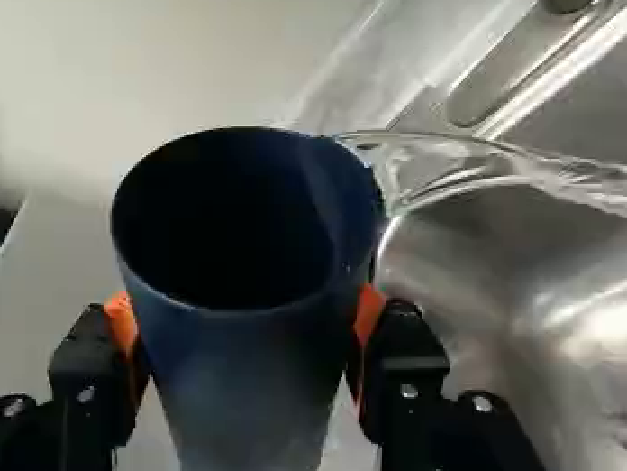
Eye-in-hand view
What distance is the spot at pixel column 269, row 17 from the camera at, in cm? ~42.0 cm
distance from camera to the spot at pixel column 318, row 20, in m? ~0.429 m
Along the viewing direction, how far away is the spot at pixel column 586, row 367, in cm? ~45.0 cm
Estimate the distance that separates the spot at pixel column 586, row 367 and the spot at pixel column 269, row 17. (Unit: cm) ~45.0 cm
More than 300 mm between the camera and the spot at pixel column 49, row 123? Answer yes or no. yes
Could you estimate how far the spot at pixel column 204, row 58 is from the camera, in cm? ~44.7 cm
